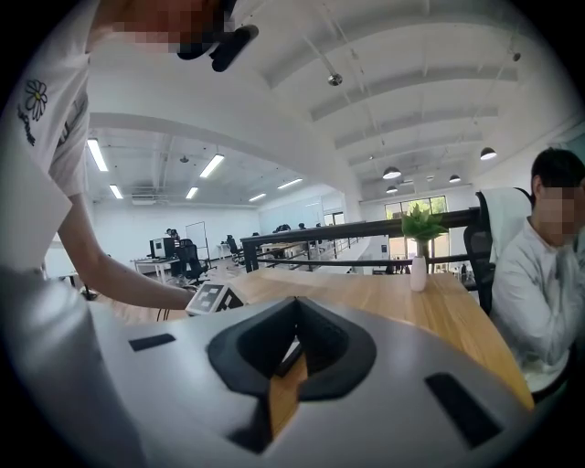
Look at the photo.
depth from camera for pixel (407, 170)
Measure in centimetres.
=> 489 cm
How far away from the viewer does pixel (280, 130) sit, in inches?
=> 78 in
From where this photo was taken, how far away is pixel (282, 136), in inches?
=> 80 in
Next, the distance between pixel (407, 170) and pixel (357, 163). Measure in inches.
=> 97 in
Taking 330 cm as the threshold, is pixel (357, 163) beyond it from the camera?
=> Yes
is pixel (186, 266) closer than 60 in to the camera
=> No
